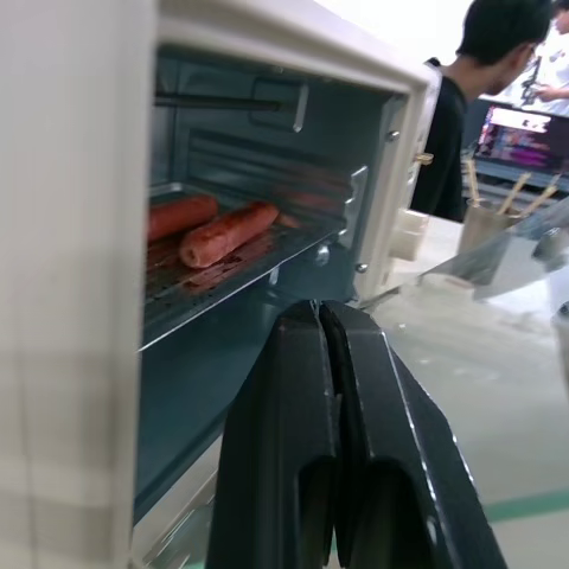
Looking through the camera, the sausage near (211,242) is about 324 millimetres away.
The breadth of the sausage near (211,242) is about 25 millimetres.
